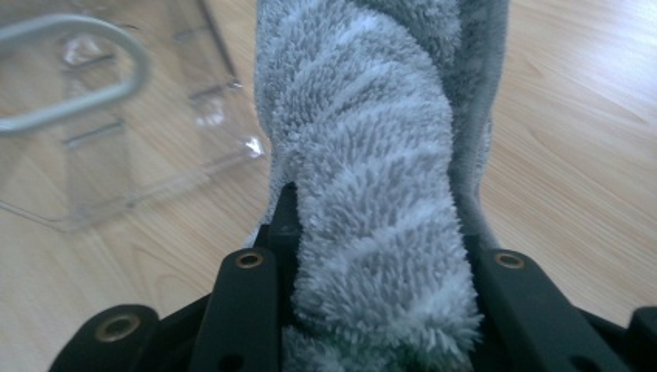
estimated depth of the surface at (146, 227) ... 225 millimeters
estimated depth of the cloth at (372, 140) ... 73 millimeters
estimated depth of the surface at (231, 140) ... 250 millimeters
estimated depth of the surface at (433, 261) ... 67 millimeters
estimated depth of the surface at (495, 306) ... 62 millimeters
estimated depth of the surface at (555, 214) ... 206 millimeters
